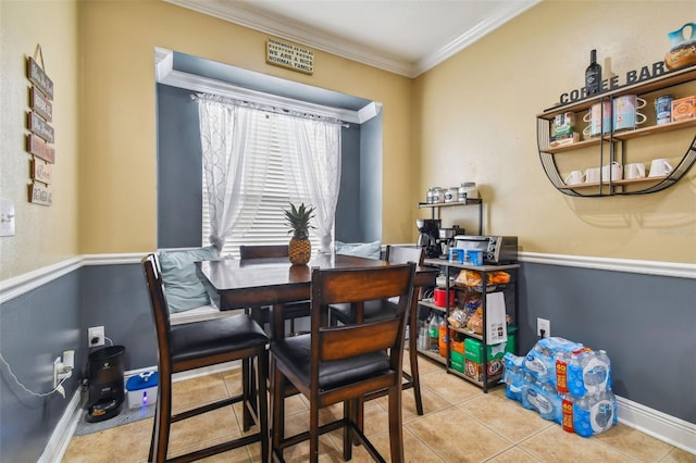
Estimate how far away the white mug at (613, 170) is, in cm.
188.2
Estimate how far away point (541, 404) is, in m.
1.94
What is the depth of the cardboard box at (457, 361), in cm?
247.5
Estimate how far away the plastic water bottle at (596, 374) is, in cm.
181.3
